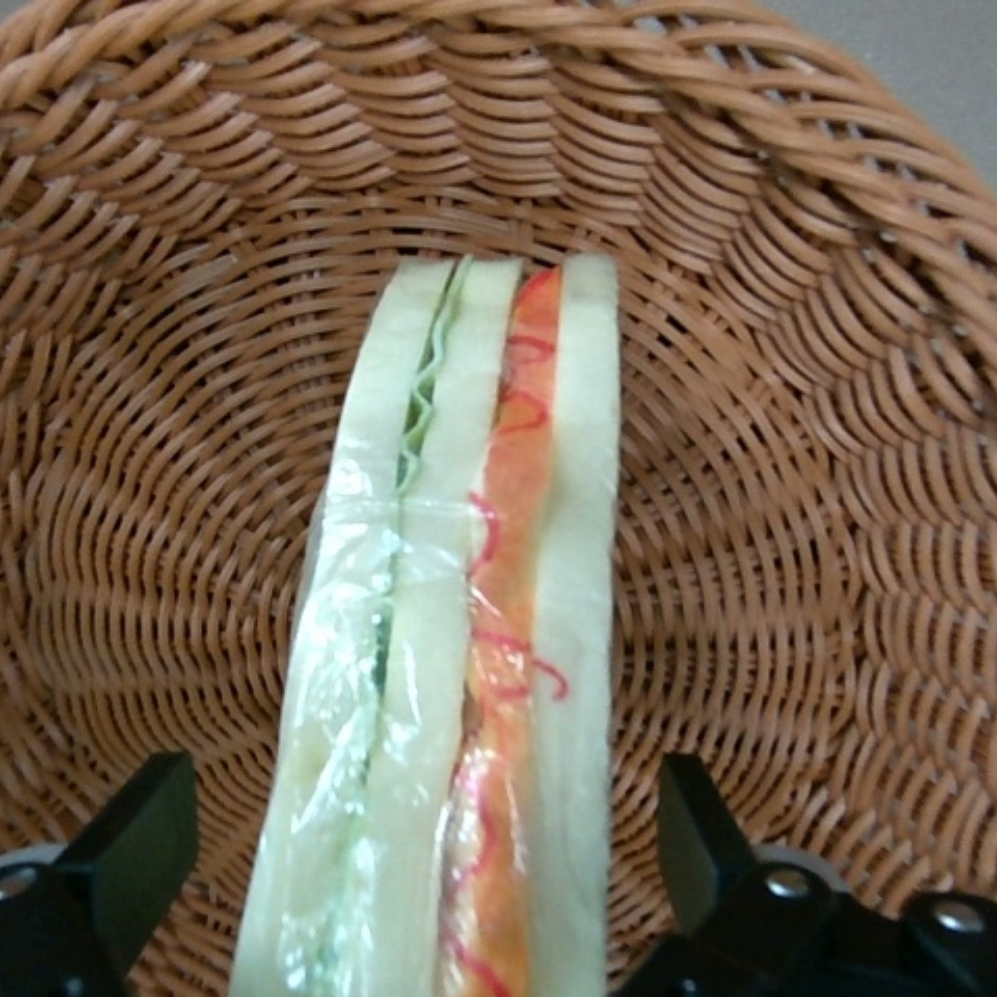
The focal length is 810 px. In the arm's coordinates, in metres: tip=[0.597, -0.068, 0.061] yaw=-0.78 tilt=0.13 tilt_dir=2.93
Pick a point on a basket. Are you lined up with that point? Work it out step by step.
Basket: pixel (111, 250)
Spot straight below the gripper: (434, 767)
Gap right in the picture ≈ -0.078 m
Gap up in the picture ≈ 0.104 m
Picture right, in the arm's axes = (cos(yaw), sin(yaw)) = (cos(-0.78), sin(-0.78)) = (0.711, -0.703)
Picture up, in the arm's axes = (-sin(yaw), cos(yaw)) = (0.703, 0.711)
Move = gap right × picture right + gap up × picture up = -0.078 × (0.711, -0.703) + 0.104 × (0.703, 0.711) = (0.018, 0.129) m
Target = tip + move = (0.597, -0.068) + (0.018, 0.129) = (0.615, 0.061) m
Length of the move = √(0.018² + 0.129²) = 0.130 m
Lined up (within 0.02 m)? 0.130 ≥ 0.02, so no
